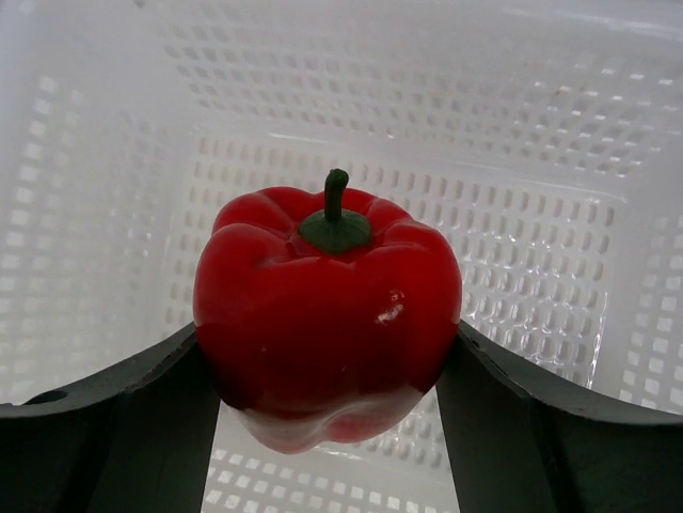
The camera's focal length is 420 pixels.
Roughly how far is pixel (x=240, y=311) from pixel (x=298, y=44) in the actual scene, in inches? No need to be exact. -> 6 in
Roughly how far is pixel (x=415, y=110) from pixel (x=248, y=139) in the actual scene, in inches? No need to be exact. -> 4 in
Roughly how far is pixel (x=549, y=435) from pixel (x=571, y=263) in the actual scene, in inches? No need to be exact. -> 8 in
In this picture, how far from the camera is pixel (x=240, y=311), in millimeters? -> 98 mm
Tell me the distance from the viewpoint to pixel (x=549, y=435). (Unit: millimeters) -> 68 mm
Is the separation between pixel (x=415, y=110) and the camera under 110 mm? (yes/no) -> no
